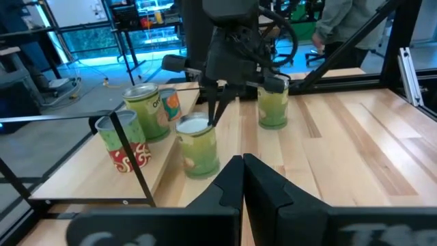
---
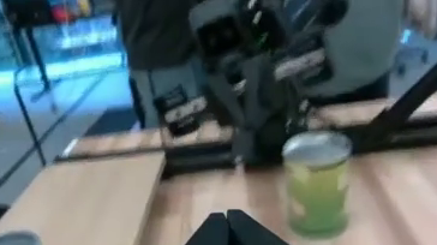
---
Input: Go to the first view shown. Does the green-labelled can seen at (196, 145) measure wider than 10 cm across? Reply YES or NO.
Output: NO
